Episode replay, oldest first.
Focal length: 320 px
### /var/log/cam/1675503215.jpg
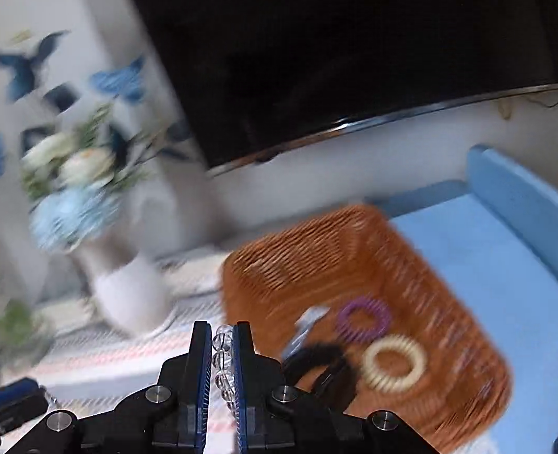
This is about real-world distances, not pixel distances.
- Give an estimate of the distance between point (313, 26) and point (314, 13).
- approximately 0.014 m
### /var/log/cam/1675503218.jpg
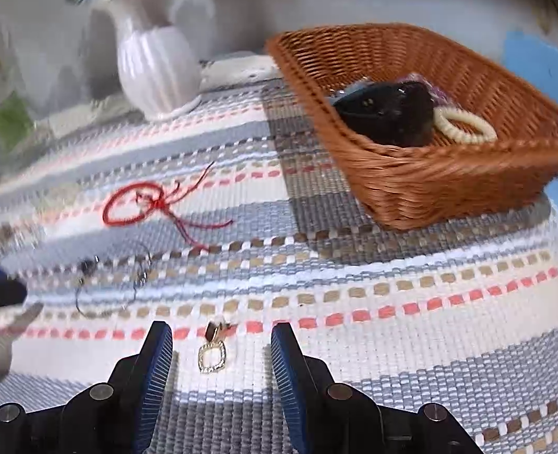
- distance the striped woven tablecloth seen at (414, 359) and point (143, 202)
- approximately 0.217 m
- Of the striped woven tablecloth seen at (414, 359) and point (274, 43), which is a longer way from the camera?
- point (274, 43)
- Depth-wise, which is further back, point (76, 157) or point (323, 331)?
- point (76, 157)
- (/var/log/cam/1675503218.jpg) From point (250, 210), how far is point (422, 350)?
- approximately 0.134 m
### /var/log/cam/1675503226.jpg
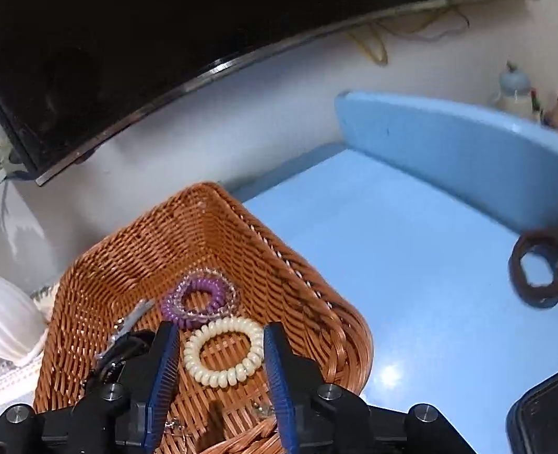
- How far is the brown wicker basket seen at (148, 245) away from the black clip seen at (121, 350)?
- approximately 0.152 m
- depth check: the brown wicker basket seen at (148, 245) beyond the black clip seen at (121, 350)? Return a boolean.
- true
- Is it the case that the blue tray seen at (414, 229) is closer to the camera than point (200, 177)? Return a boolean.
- true
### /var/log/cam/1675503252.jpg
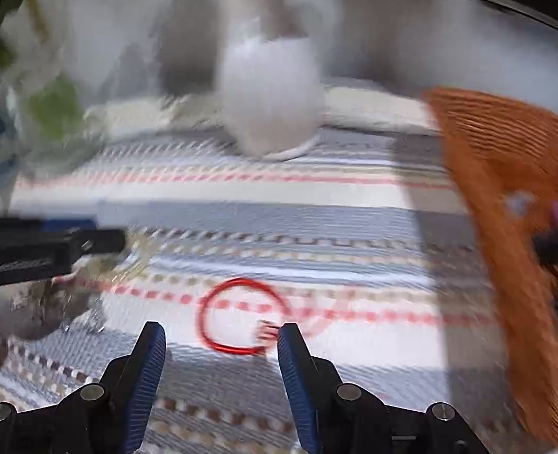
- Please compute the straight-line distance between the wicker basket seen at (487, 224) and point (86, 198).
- approximately 0.339 m
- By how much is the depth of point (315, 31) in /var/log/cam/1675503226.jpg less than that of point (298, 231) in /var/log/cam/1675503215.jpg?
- 0.072 m
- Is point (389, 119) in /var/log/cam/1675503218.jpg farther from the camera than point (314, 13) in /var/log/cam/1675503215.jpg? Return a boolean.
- false
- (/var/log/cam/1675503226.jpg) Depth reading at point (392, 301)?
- approximately 0.206 m
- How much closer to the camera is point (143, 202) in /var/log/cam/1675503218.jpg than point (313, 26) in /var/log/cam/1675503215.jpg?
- 0.036 m
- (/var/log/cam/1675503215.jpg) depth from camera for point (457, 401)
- approximately 0.195 m
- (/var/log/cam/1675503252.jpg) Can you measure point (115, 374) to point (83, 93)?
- approximately 0.363 m
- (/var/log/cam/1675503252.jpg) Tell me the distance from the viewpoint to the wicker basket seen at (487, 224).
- approximately 0.164 m
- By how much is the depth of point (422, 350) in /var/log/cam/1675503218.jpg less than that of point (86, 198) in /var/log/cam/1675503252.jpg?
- 0.153 m
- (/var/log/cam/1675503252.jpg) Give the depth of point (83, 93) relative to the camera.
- approximately 0.312 m
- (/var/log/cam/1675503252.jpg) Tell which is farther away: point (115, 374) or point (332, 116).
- point (332, 116)
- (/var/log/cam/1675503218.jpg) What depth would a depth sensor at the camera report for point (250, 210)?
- approximately 0.210 m
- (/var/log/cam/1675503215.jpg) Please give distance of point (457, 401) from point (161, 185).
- approximately 0.453 m
